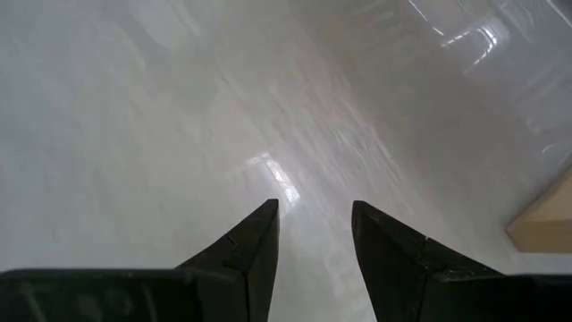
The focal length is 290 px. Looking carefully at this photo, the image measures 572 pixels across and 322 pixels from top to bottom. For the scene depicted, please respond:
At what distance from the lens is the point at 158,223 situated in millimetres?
182

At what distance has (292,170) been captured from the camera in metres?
0.207

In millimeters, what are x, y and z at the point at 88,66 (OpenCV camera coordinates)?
(-142, -69, 205)

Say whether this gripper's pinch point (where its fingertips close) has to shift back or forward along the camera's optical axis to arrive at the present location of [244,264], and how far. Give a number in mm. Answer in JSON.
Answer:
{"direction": "back", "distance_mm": 48}

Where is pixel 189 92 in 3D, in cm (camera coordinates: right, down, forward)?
(-7.1, -5.1, 21.1)

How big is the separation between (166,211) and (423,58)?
253mm

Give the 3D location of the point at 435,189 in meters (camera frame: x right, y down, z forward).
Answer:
(0.120, 0.022, 0.232)

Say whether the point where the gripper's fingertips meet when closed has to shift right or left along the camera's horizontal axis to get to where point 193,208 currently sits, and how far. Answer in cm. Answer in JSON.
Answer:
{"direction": "left", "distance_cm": 7.1}

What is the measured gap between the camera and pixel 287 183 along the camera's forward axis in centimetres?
20.4

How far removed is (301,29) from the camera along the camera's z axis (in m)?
0.245

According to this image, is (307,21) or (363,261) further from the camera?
(307,21)

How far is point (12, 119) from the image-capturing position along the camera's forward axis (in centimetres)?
18.6

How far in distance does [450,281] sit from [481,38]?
0.325m

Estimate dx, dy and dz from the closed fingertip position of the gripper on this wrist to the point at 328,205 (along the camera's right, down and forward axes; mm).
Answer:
(19, 12, 97)

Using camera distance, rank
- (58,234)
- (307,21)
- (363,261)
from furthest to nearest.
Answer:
(307,21) > (58,234) > (363,261)

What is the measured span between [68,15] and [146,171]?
139 millimetres

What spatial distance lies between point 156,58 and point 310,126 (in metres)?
0.126

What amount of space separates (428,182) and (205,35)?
214mm

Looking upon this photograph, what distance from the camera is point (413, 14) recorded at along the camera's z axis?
0.278 meters

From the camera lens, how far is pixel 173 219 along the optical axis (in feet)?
0.603

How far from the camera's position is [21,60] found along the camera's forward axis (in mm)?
199

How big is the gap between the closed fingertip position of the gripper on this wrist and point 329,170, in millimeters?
107

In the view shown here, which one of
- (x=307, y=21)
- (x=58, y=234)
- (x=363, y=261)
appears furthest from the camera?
(x=307, y=21)

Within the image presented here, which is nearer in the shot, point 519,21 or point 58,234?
point 58,234

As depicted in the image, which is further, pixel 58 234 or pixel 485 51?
pixel 485 51

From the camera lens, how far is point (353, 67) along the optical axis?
24.5 centimetres

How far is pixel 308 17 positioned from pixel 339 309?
0.232m
